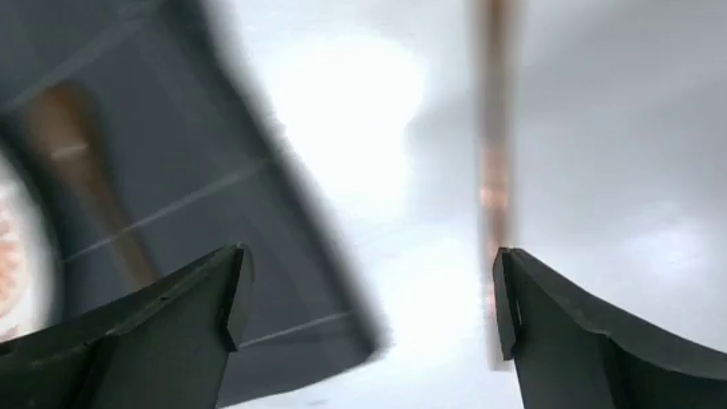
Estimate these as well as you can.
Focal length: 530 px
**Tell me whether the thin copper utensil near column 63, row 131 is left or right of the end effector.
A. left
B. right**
A.

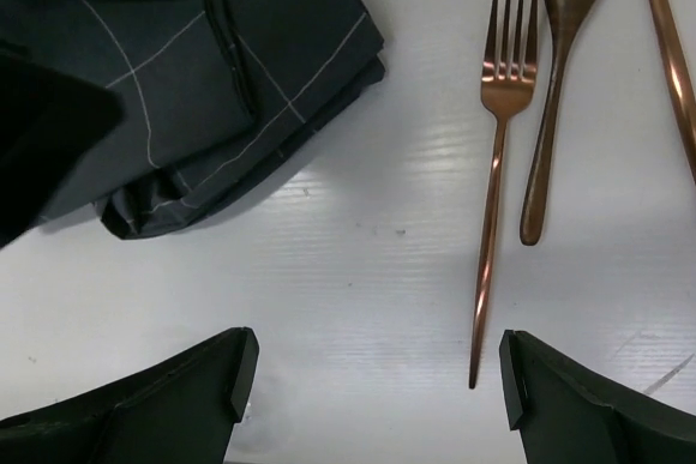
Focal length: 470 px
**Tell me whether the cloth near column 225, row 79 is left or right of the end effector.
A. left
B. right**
A.

